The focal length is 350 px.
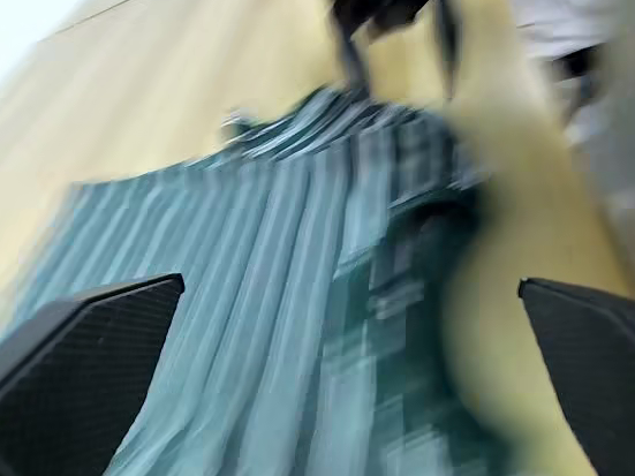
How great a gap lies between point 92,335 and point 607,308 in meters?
0.095

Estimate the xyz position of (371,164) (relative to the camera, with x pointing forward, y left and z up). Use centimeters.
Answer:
(25.7, -4.0, 5.4)

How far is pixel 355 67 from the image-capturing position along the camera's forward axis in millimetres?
231

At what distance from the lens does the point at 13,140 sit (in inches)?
22.68

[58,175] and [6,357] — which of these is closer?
[6,357]

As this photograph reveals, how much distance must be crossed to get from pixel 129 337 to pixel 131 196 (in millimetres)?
328

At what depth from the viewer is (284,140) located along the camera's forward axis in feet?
1.027

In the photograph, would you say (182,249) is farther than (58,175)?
No

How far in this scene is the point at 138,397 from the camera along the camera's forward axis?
0.078 metres

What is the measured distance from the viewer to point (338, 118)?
0.296 m

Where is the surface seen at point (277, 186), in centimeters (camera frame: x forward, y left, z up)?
(28.7, 3.3, 4.2)

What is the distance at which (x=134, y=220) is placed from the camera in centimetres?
33.8

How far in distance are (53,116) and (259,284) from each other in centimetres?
54.3

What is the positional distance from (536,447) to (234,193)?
0.867 feet

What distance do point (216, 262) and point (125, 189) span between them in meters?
0.180

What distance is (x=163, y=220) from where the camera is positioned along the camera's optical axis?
1.053ft

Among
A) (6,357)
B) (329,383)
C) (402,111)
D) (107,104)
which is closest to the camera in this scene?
(6,357)

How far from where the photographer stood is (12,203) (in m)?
0.458

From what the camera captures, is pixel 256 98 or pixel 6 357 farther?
pixel 256 98

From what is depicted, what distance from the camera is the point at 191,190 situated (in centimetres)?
33.1

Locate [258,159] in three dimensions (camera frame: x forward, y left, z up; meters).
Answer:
(0.315, 0.052, 0.069)

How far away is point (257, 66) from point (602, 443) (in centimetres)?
45.9

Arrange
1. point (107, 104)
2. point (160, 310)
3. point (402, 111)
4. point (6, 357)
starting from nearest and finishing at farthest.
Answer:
1. point (6, 357)
2. point (160, 310)
3. point (402, 111)
4. point (107, 104)
